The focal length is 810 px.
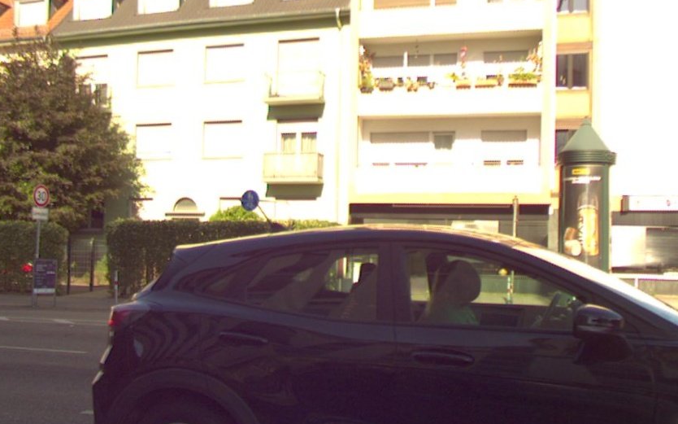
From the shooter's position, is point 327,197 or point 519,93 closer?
point 519,93

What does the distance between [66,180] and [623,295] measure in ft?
92.0

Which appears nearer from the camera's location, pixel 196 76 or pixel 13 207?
pixel 13 207

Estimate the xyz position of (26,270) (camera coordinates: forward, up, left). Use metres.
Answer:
(25.57, -1.84, 10.17)

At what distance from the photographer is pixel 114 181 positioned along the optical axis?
33066 millimetres

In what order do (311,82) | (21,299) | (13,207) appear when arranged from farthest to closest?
(311,82) > (13,207) > (21,299)

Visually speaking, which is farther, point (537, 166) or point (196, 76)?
point (196, 76)

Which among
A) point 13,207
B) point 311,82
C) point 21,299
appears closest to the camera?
point 21,299

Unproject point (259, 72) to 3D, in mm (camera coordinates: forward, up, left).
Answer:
(31578, 5329, 3141)

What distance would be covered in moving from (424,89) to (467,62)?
2207mm

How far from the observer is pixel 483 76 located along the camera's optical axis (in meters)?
30.1

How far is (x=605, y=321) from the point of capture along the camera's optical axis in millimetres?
3499

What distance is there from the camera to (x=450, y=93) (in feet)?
95.3

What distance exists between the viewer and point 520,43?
29836 mm

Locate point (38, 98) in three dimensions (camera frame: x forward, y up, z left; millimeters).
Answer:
(28062, 3946, 10680)

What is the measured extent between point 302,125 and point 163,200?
6.49 meters

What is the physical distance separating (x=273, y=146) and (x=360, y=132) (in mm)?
3430

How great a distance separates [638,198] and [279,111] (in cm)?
1355

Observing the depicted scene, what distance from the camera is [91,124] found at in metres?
30.2

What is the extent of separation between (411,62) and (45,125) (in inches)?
543

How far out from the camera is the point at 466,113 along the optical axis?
28.9 metres

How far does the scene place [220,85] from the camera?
105 feet

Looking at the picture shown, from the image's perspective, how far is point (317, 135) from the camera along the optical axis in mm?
30930
